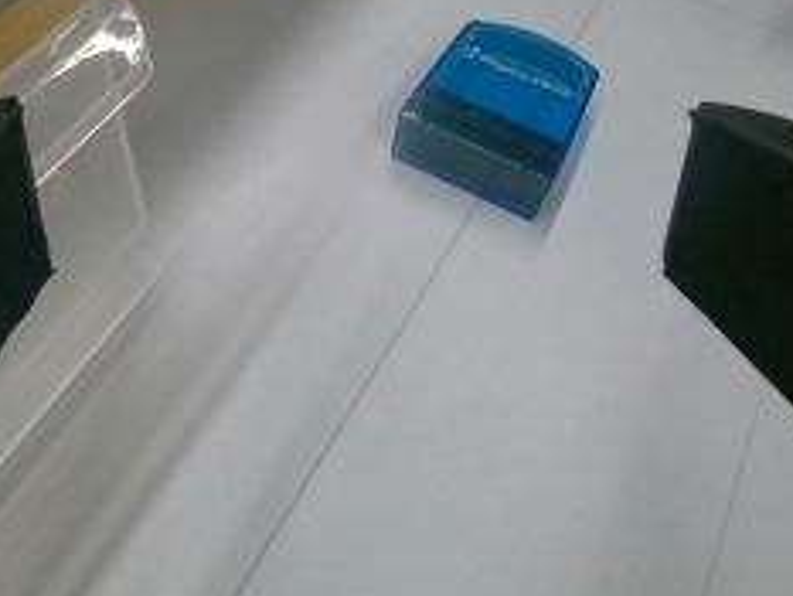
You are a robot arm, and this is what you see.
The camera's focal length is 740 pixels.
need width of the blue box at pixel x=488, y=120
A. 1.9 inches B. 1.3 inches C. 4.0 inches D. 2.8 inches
A
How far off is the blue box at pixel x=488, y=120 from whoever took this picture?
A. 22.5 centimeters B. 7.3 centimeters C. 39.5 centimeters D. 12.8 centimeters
A
